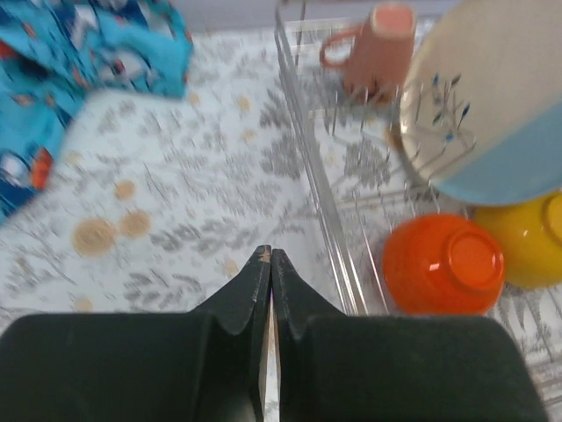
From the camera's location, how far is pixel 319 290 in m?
0.345

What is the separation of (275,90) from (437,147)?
19.9 cm

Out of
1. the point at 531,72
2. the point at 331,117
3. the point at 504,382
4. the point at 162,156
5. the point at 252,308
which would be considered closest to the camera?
the point at 504,382

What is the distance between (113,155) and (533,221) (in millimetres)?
424

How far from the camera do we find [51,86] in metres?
0.353

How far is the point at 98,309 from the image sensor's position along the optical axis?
31.5 centimetres

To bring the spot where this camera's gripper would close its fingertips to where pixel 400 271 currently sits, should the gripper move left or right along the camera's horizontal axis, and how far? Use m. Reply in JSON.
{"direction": "right", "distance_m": 0.115}

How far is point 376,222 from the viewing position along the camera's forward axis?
0.378 m

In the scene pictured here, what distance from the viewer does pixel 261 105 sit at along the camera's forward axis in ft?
1.344

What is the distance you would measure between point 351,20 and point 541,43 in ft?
0.848

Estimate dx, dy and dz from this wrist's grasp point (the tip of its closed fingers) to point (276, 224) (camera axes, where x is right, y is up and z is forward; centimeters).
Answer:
(0.4, 0.7, 21.3)

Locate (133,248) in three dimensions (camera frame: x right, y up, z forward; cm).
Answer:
(-13.8, -3.3, 33.6)

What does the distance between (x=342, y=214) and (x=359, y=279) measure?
71mm

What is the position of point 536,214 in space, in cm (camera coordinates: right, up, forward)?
(24.8, -0.1, 32.2)

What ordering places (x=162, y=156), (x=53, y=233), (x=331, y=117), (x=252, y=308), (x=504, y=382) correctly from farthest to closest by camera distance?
(x=331, y=117) > (x=162, y=156) > (x=53, y=233) > (x=252, y=308) > (x=504, y=382)

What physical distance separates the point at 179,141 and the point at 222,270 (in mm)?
152

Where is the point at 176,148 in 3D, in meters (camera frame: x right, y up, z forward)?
(-0.108, 0.072, 0.377)

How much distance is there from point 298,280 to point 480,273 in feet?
0.805

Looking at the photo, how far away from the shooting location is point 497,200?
32.4 cm

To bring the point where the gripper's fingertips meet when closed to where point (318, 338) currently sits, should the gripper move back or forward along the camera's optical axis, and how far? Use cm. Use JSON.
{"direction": "back", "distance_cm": 11.6}

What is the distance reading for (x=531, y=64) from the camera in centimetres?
29.4

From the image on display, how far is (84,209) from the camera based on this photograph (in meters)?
0.343

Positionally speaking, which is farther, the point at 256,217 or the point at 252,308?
the point at 256,217

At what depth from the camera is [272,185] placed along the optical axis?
37.7cm

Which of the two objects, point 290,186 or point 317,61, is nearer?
point 290,186

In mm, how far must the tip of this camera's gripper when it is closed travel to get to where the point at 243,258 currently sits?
201

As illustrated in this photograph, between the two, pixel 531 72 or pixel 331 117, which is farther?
pixel 331 117
